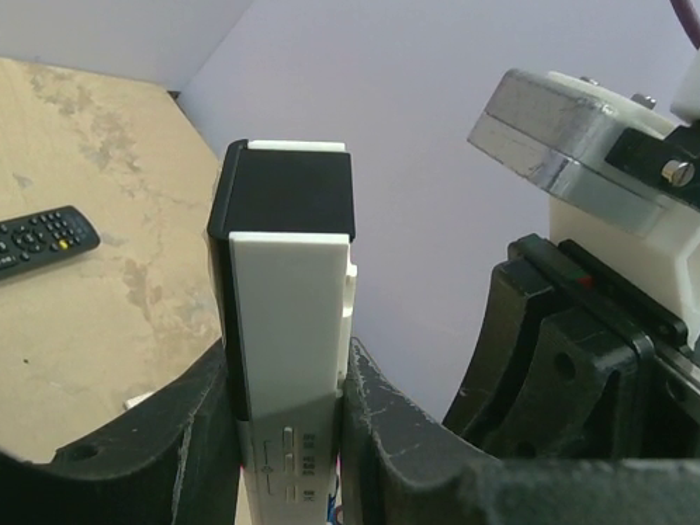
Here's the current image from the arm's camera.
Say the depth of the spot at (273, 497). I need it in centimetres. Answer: 13.4
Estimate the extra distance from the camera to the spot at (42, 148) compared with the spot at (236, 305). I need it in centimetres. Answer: 46.0
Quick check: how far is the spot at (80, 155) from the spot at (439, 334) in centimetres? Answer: 50.6
